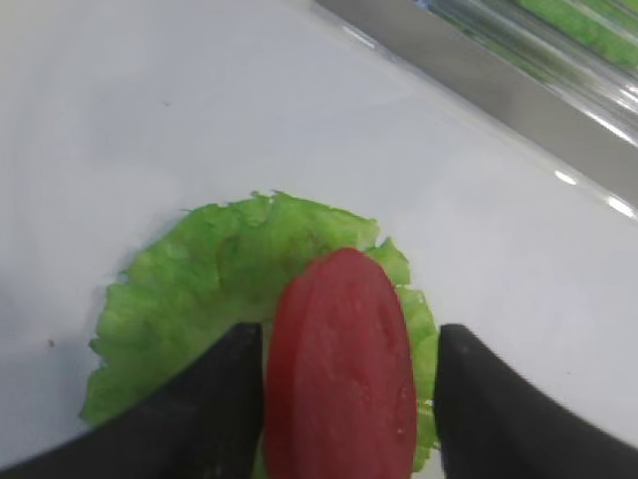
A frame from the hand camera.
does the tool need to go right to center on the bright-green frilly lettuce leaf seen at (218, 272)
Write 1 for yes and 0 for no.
0
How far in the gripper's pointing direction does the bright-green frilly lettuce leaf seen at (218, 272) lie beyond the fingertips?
6.5 centimetres.
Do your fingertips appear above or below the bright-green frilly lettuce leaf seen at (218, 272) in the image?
Below.
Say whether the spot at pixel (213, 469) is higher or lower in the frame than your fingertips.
Lower.
